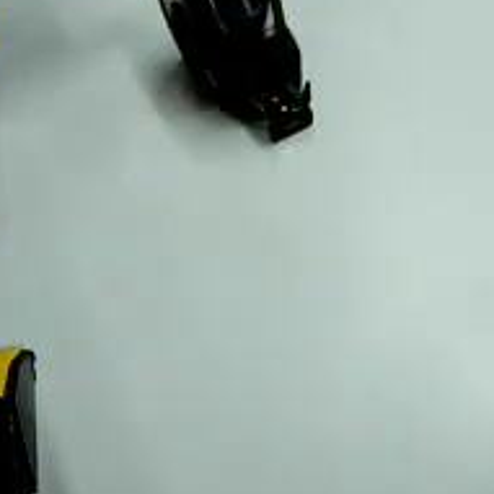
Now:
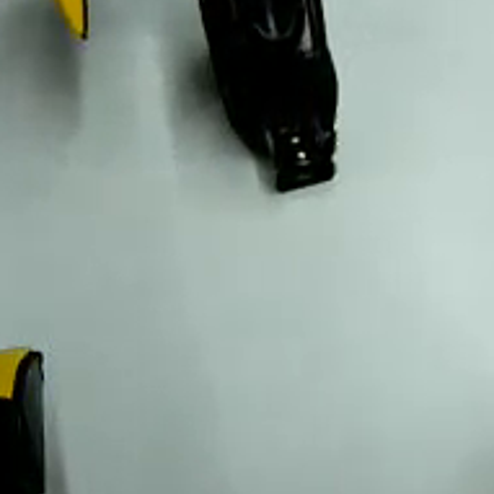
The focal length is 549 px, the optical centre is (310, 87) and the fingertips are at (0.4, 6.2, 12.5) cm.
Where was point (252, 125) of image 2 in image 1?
[237, 96]
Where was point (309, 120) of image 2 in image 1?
[282, 85]
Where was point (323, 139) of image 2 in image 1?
[299, 93]
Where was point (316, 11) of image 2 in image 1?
out of view
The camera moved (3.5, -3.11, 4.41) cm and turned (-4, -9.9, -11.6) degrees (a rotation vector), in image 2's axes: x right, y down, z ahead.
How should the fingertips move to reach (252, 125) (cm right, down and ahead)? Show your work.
In image 1: (237, 96)
Lens distortion: small
Without the rotation = (237, 96) rotated by (4, 9.9, 11.6) degrees = (335, 53)
Disparity in x = 335 - 252 = 83 px
Pixels from centre = 335 - 310 = 25 px
Depth = (focal length * move right - pixels from centre * move ahead) / disparity = (549 * 3.5 - 25 * 4.41) / 83 = (1921.5 - 110.25) / 83 = 1811.25 / 83 = 21.8 cm
Right of the camera = (x - centre x) * depth / focal length = (252 - 310) * 21.8 / 549 = -2.3 cm
Down from the camera = (y - centre y) * depth / focal length = (125 - 87) * 21.8 / 549 = 1.5 cm
From the fingertips = (right, down, depth) - fingertips = (-2.3, 1.5, 21.8) - (0.4, 6.2, 12.5) = (-2.7, -4.7, 9.3) cm
Between the fingers? no
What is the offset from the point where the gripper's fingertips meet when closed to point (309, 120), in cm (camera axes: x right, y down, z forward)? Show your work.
In image 1: (282, 85)
Lens distortion: small
Without the rotation = (282, 85) rotated by (4, 9.9, 11.6) degrees = (382, 51)
Disparity in x = 382 - 309 = 73 px
Pixels from centre = 382 - 310 = 72 px
Depth = (focal length * move right - pixels from centre * move ahead) / disparity = (549 * 3.5 - 72 * 4.41) / 73 = (1921.5 - 317.52) / 73 = 1603.98 / 73 = 22.0 cm
Right of the camera = (x - centre x) * depth / focal length = (309 - 310) * 22.0 / 549 = 0.0 cm
Down from the camera = (y - centre y) * depth / focal length = (120 - 87) * 22.0 / 549 = 1.3 cm
From the fingertips = (right, down, depth) - fingertips = (0.0, 1.3, 22.0) - (0.4, 6.2, 12.5) = (-0.4, -4.9, 9.5) cm
Between the fingers? no
